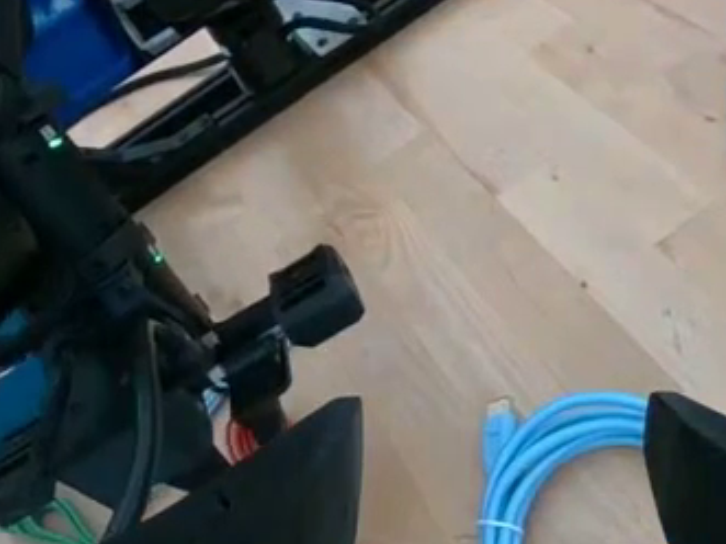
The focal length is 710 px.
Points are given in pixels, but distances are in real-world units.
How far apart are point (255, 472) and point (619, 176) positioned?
400mm

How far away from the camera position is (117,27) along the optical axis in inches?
84.83

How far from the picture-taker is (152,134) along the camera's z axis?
24.59 inches

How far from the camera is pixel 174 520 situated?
6.7 cm

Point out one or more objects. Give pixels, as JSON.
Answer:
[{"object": "light blue cable coil", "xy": [582, 527]}]

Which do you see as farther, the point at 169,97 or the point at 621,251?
the point at 169,97

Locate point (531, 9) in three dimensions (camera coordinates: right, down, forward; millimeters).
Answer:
(133, -205, 551)

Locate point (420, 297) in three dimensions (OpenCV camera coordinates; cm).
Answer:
(3.7, 1.6, 44.0)

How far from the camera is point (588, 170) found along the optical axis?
44.1cm

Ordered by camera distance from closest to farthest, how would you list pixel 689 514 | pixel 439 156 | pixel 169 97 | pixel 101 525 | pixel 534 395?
1. pixel 689 514
2. pixel 534 395
3. pixel 101 525
4. pixel 439 156
5. pixel 169 97

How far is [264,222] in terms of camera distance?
535mm

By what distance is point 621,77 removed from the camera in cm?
47.3

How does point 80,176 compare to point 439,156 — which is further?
point 439,156

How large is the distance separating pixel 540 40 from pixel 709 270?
240 mm

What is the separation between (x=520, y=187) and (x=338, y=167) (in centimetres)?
14.7

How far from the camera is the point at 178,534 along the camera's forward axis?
6.4cm

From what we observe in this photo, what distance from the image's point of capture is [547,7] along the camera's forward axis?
1.788ft

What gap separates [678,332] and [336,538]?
0.32 meters
